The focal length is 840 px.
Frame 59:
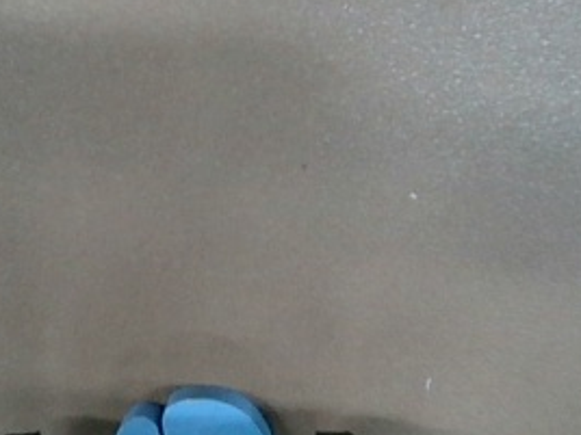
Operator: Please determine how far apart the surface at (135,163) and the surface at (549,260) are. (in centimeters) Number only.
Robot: 7.9
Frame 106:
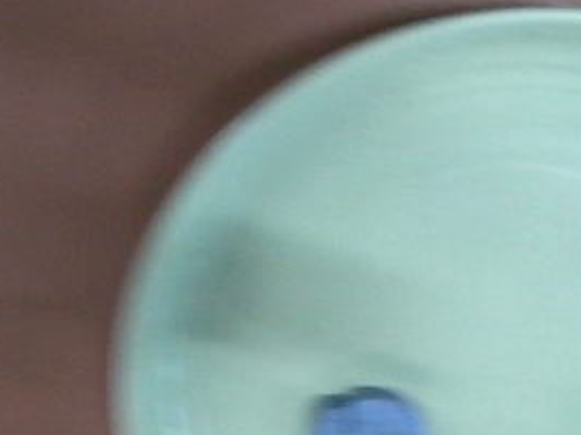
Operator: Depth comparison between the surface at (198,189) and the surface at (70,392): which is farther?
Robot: surface at (70,392)
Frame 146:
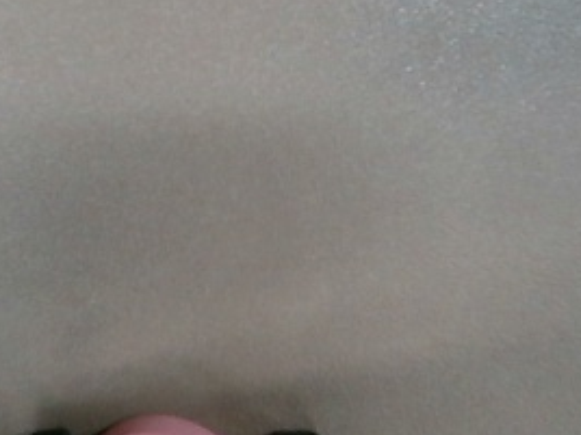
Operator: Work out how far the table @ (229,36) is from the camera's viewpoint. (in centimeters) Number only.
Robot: 14.3
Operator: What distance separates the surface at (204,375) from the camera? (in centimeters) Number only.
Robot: 15.3
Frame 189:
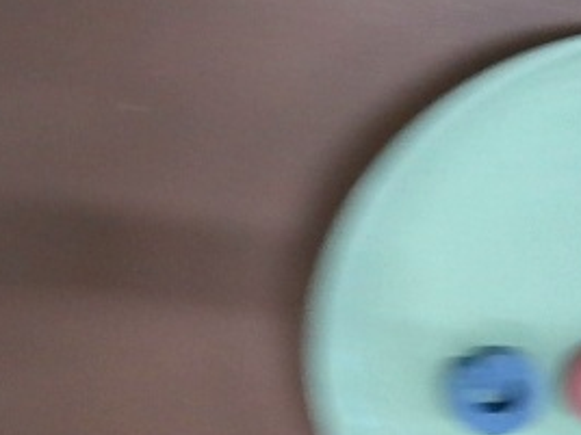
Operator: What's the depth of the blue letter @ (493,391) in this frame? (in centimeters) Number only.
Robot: 29.0
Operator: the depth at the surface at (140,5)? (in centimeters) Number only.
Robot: 25.2
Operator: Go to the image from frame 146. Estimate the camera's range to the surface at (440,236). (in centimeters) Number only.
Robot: 15.0
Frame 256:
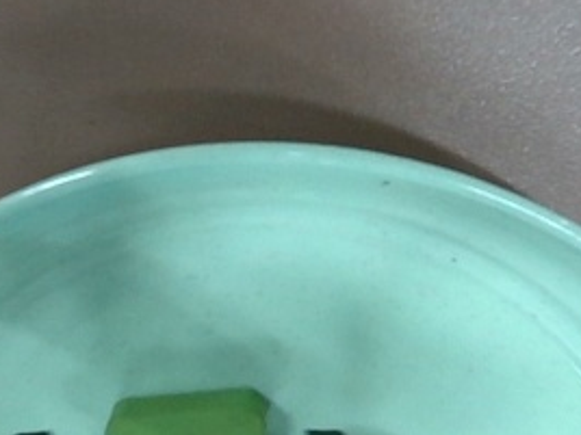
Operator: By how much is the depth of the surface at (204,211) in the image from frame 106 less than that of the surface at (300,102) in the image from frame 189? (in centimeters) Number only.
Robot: 5.6
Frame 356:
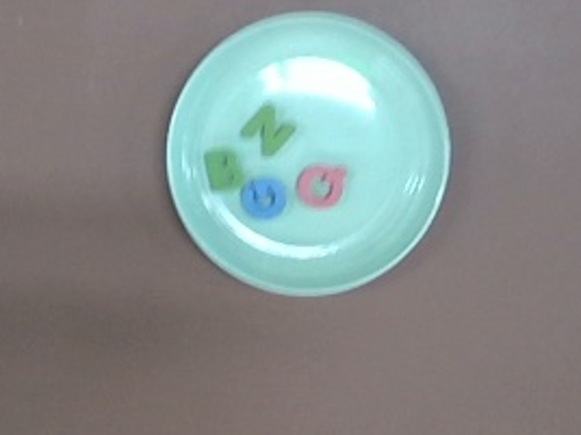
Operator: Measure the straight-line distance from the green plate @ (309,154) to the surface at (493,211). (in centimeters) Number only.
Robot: 14.1
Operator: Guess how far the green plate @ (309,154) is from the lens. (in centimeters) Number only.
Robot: 60.8
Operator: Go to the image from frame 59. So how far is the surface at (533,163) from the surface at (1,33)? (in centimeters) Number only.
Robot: 10.1
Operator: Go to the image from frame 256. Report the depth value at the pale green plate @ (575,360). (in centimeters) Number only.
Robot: 15.7
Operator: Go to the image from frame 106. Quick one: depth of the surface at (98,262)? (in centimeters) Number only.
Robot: 22.9
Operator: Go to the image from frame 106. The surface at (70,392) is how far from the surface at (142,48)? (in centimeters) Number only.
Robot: 10.2
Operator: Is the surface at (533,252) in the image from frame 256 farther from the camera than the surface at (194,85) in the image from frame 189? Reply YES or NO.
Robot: NO
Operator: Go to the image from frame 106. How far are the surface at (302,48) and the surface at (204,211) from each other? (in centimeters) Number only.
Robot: 4.8
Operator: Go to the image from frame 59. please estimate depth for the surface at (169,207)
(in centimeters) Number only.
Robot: 15.6
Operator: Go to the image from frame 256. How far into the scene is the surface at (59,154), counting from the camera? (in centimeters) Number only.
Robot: 15.6
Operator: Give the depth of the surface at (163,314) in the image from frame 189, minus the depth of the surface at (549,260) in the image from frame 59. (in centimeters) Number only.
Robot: 12.4
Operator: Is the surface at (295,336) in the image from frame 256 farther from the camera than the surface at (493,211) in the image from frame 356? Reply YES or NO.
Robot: NO
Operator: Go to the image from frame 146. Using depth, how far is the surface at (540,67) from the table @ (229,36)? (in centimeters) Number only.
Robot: 5.4
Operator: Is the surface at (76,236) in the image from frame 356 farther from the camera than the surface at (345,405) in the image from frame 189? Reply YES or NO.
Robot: YES
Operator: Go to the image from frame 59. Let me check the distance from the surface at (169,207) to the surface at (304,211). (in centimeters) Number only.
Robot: 2.5
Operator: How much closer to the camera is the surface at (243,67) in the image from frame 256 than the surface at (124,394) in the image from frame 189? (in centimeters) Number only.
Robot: 14.2
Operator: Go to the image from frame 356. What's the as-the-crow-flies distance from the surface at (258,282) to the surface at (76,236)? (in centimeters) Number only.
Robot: 14.0
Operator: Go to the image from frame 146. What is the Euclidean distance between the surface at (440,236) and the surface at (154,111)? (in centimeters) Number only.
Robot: 5.5
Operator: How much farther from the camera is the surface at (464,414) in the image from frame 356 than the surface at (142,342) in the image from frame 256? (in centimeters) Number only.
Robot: 48.9
